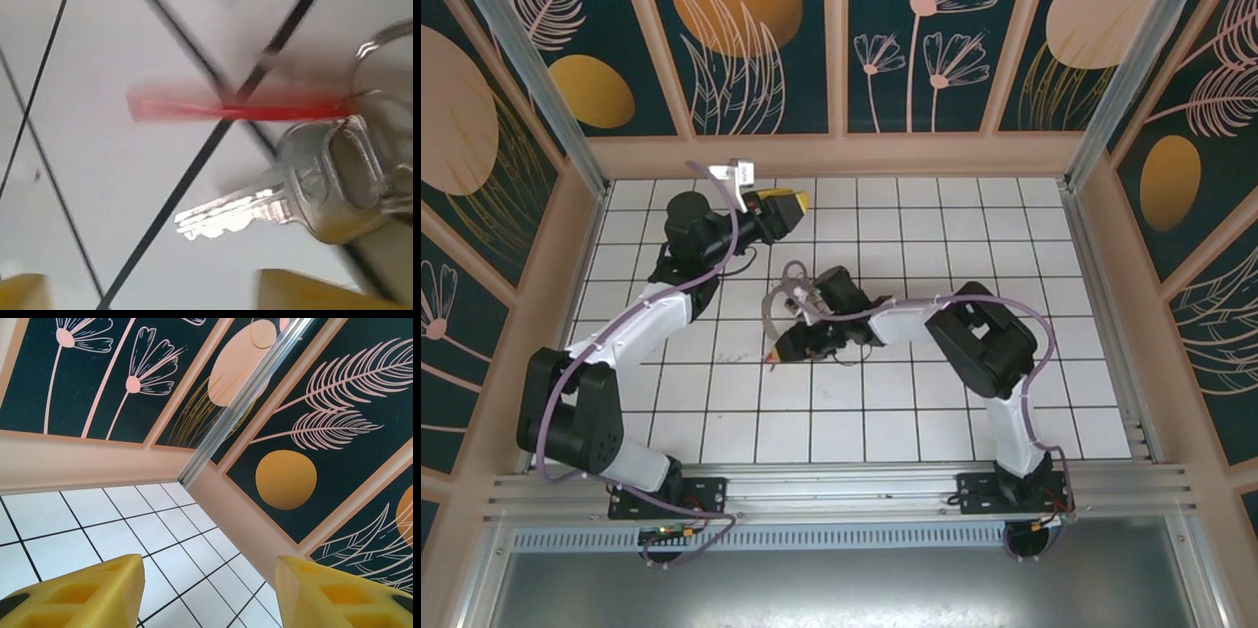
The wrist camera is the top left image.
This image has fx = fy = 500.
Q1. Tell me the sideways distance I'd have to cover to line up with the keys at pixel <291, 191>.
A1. 1.2 inches right, more or less.

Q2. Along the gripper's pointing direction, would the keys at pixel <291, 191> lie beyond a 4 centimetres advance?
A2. no

